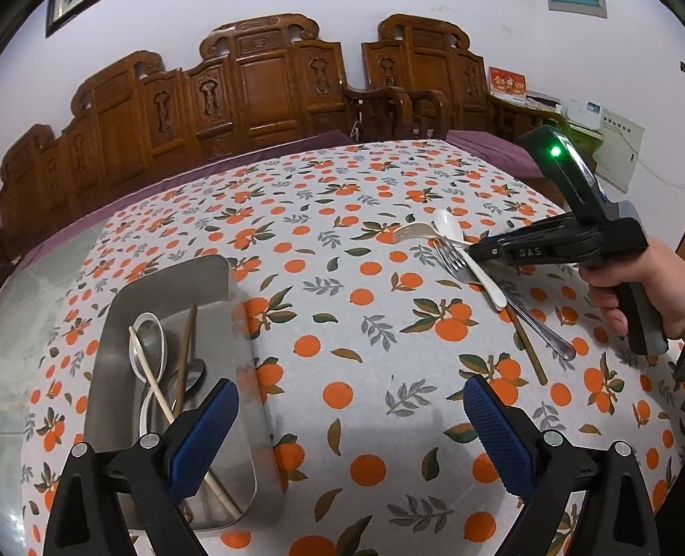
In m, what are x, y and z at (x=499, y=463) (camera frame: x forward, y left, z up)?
(0.069, -0.052, -0.060)

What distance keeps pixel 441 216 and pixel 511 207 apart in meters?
0.15

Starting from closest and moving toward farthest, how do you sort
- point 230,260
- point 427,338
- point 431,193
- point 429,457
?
point 429,457, point 427,338, point 230,260, point 431,193

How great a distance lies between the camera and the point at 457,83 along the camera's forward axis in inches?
45.32

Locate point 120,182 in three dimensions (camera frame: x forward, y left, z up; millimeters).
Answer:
(959, 1004, 456)

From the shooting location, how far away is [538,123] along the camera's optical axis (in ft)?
3.10

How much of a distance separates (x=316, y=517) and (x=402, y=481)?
2.17 inches

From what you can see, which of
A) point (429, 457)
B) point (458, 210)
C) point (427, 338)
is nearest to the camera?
point (429, 457)

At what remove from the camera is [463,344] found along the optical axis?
20.6 centimetres

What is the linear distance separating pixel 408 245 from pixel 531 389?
19.5 centimetres

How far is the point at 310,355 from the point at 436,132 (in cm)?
79.3

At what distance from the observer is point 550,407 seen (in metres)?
0.15

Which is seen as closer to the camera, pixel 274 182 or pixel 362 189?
pixel 362 189

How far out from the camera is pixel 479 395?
9.4 centimetres

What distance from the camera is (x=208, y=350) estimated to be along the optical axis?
21.5cm

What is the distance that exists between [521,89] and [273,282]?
1824mm

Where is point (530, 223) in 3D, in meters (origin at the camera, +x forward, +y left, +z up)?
(0.340, -0.265, 0.083)

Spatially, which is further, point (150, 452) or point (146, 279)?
point (146, 279)

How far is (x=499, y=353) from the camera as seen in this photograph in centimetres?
19.6

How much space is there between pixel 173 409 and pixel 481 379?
0.19m

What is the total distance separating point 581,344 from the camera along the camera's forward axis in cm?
18.9

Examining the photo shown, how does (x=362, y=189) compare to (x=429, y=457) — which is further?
(x=362, y=189)

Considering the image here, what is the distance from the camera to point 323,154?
0.58 metres
